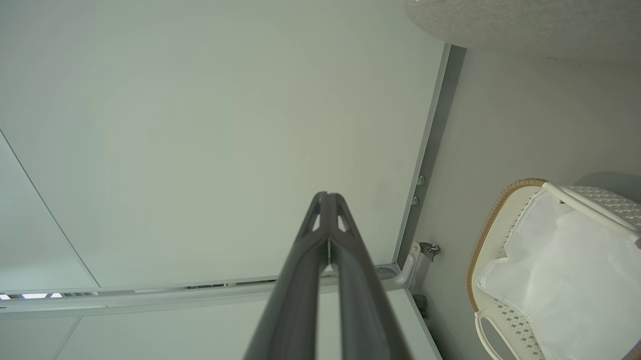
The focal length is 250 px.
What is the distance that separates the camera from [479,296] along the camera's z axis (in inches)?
18.23

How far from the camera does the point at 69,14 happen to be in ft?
1.636

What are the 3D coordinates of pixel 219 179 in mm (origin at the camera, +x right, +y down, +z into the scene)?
(-305, 1, 743)

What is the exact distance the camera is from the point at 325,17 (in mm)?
567

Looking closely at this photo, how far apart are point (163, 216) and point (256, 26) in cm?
63.3

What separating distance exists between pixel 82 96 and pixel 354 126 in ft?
2.298

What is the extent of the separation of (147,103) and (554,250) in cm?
91.2

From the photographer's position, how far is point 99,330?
2.358 ft

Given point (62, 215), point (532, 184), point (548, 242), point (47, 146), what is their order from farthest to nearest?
1. point (62, 215)
2. point (47, 146)
3. point (548, 242)
4. point (532, 184)

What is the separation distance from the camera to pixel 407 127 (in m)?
0.726

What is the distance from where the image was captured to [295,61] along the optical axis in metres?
0.610

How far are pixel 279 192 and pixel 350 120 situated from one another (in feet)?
1.044

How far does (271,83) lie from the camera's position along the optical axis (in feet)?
2.069

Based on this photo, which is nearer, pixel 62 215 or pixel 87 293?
pixel 62 215

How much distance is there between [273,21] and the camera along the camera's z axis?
1.845ft

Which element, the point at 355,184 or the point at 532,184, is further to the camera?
the point at 355,184

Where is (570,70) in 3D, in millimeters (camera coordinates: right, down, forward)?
(431, -187, 398)

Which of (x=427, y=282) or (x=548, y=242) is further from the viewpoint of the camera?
(x=427, y=282)

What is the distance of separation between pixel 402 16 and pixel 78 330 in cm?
128.3

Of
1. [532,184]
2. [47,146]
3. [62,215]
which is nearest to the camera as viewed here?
[532,184]

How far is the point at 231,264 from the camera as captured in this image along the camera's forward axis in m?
0.919

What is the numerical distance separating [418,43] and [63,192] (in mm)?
1076

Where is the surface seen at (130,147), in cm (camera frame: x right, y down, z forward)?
(-51.5, -8.8, 65.8)
